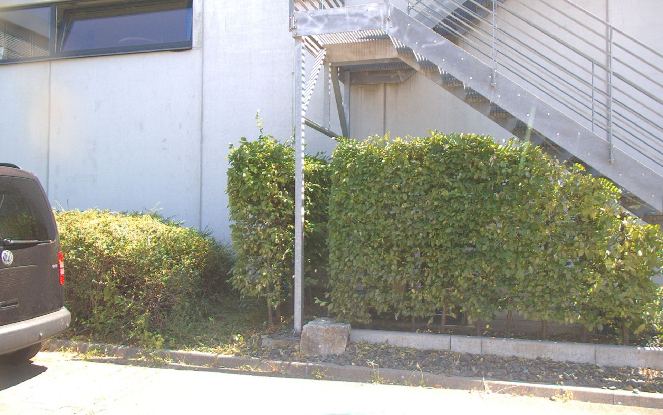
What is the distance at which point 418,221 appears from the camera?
539 cm

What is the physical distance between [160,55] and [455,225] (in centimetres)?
584

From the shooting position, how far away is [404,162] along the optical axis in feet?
17.8

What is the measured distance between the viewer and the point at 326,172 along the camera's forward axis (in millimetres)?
6488

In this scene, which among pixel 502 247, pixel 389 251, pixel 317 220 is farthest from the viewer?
pixel 317 220

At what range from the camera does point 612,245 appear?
194 inches

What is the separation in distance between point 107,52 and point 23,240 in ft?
17.3

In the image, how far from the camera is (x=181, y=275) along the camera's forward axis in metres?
6.11

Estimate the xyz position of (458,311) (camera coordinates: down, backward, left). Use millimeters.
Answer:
(983, -5379, -1170)

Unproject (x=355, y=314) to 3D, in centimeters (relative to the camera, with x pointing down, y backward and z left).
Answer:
(106, -559, -18)

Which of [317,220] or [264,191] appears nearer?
[264,191]

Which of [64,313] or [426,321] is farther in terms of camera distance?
[426,321]

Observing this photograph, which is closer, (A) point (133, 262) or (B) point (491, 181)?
(B) point (491, 181)

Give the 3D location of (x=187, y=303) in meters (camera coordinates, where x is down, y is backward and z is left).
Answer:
(1.01, -5.92, 1.59)

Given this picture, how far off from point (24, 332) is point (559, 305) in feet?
15.3

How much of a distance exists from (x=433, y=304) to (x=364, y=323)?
1065mm

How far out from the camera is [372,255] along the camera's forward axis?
18.0 feet

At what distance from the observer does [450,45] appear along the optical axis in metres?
5.39

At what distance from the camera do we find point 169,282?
19.6 feet

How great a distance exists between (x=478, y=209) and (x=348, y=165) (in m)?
1.32

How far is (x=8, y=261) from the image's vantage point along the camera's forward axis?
14.7 ft

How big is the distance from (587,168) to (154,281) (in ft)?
15.1

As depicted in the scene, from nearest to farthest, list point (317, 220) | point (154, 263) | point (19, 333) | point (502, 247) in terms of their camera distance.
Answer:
1. point (19, 333)
2. point (502, 247)
3. point (154, 263)
4. point (317, 220)
